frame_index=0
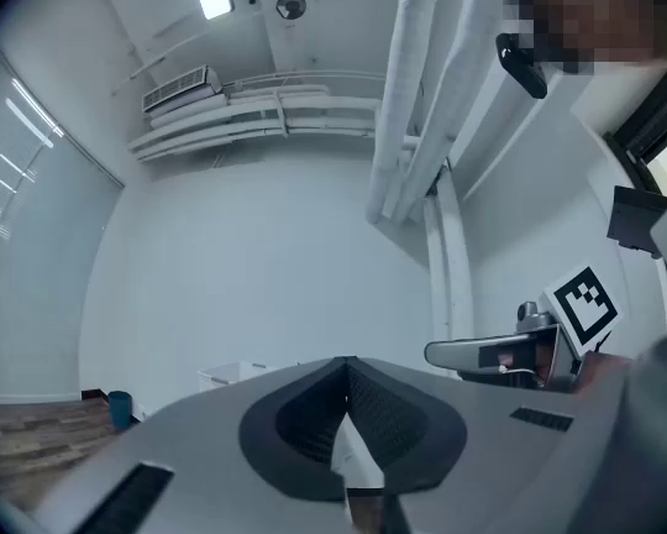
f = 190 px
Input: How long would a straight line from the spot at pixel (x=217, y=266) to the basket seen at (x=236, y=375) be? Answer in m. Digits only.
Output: 0.83
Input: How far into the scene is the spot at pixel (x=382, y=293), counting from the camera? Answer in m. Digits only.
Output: 1.20
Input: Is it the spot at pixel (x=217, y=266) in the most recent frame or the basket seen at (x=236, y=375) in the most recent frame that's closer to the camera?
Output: basket seen at (x=236, y=375) in the most recent frame
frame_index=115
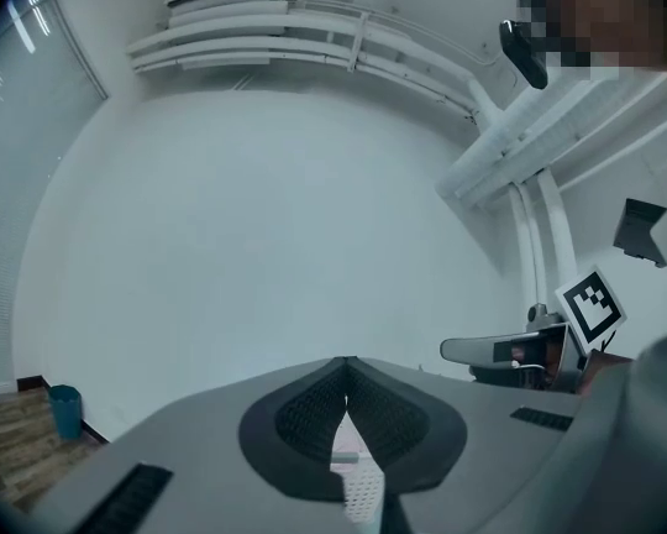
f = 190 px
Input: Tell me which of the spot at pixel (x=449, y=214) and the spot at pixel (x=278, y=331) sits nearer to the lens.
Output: spot at pixel (x=278, y=331)
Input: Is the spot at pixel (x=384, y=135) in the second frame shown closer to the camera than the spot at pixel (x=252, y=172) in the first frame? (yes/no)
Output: Yes
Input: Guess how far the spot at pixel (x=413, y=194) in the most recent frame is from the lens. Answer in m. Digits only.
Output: 1.00
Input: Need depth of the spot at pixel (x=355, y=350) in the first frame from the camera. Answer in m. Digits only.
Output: 1.09
